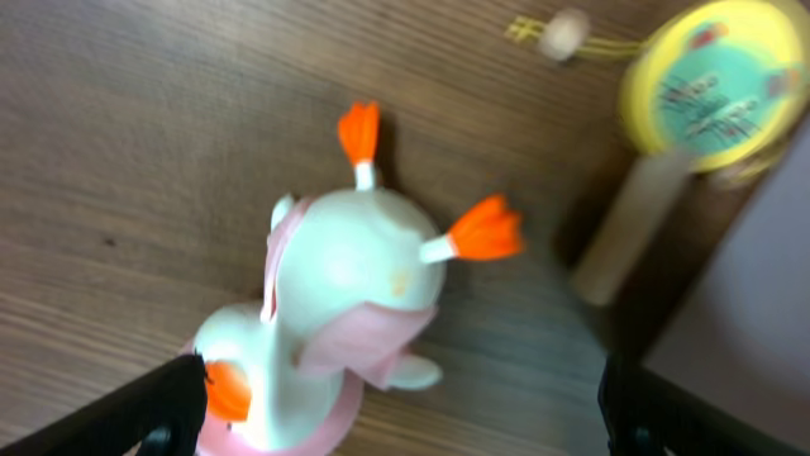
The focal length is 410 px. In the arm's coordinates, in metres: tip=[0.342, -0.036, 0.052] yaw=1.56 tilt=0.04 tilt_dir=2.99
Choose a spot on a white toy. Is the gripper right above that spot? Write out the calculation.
White toy: at (358, 248)
Going straight down, the gripper lands at: (402, 325)
Offset right in the picture: about -0.011 m
Offset up in the picture: about 0.021 m
Picture right, in the arm's axes = (cos(yaw), sin(yaw)) = (cos(1.56), sin(1.56)) = (0.011, 1.000)
Picture up, in the arm's axes = (-sin(yaw), cos(yaw)) = (-1.000, 0.011)
Move = offset right * picture right + offset up * picture up = -0.011 * (0.011, 1.000) + 0.021 * (-1.000, 0.011) = (-0.021, -0.011) m
Goal = tip + move = (0.342, -0.036) + (-0.021, -0.011) = (0.321, -0.047) m
Length of the move = sqrt((-0.021)^2 + (-0.011)^2) = 0.024 m
Lined up (within 0.02 m)? 0.024 >= 0.02, so no
